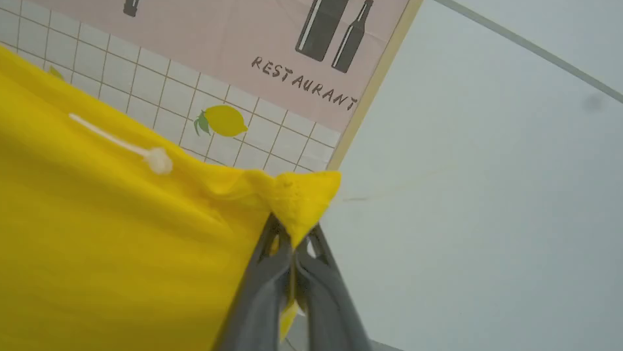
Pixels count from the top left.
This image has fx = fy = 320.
The point at [209, 48] from the point at [303, 55], distance? I need it in mm. A rough figure will do. Write numbers in words. -> One hundred forty-three millimetres.
Please compute the straight-line distance between the point at [406, 150] and the point at [181, 56]. I need it in mm. A rough figure will do. Write numbers in words. -> Four hundred eighty-four millimetres.
In this picture, how far from the camera is the point at [367, 257]? I need it in mm. A rough figure will do. Write numbers in words. -> Eight hundred eleven millimetres.
